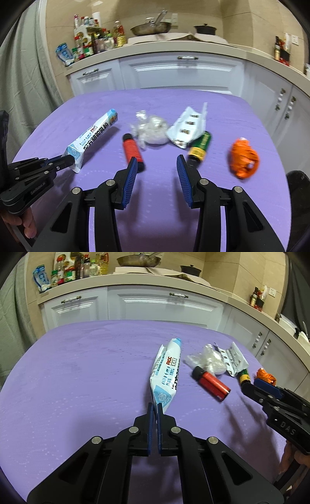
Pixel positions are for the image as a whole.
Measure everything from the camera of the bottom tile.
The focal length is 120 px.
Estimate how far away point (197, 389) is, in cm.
18.4
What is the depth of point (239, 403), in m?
0.173
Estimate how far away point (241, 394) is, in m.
0.189
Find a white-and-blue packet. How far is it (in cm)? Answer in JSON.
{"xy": [166, 372], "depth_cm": 14.7}
